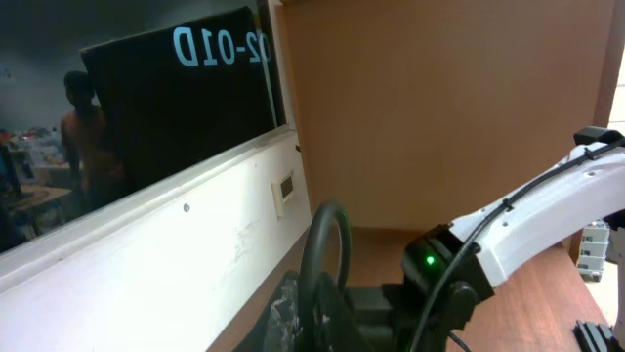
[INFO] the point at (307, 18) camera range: 1.005 metres
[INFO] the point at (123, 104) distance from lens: 0.595 metres
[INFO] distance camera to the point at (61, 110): 0.502 metres
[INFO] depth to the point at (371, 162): 1.083 metres
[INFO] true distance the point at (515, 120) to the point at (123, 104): 0.960 metres
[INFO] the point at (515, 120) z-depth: 0.872 metres
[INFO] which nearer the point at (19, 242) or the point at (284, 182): the point at (19, 242)
